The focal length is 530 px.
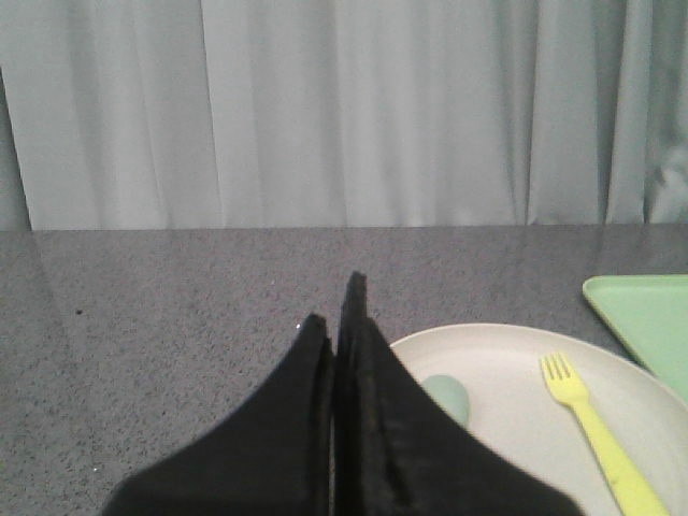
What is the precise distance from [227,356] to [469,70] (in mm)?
475

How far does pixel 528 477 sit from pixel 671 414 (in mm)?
370

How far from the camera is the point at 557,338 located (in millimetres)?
437

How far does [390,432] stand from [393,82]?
67.3cm

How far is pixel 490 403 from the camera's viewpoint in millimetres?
402

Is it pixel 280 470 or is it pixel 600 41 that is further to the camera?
pixel 600 41

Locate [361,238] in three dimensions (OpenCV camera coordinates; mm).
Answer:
(24, 6, 733)

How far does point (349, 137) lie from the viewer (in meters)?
0.733

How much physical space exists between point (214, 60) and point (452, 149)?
341mm

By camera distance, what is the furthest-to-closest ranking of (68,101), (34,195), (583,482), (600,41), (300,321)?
(34,195), (68,101), (600,41), (300,321), (583,482)

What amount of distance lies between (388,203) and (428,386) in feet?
1.310

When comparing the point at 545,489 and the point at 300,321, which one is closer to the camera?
the point at 545,489

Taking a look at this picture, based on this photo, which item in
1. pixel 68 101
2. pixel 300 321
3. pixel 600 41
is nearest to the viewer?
pixel 300 321

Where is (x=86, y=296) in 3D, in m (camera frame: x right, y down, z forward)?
(-0.288, 0.069, 0.593)

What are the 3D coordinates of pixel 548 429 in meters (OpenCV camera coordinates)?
(0.145, 0.139, 0.377)

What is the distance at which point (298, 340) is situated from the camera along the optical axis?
0.109m

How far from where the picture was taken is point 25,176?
763 mm

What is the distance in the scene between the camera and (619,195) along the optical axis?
74.7 cm

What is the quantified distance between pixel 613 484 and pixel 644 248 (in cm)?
43.2

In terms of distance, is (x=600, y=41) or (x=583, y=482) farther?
(x=600, y=41)

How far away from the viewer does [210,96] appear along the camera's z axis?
0.714 m

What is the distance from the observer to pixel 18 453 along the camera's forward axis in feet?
1.219

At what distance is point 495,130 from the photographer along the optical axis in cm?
72.2
